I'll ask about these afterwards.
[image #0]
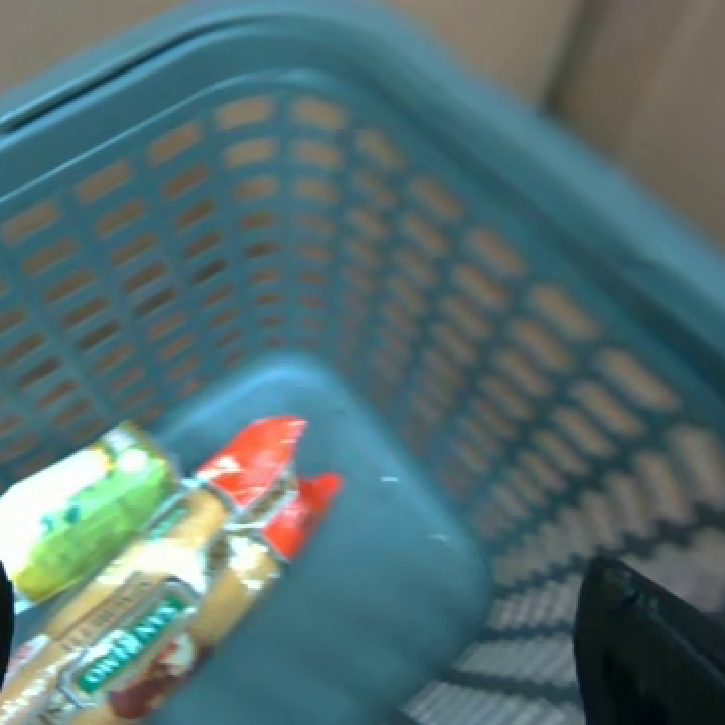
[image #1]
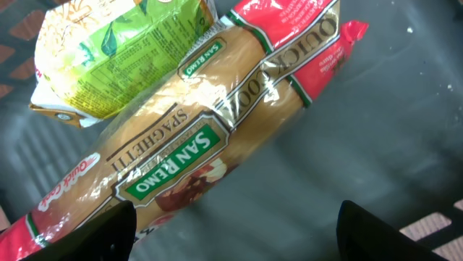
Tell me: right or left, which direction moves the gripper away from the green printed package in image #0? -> right
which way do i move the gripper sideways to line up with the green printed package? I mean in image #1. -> left
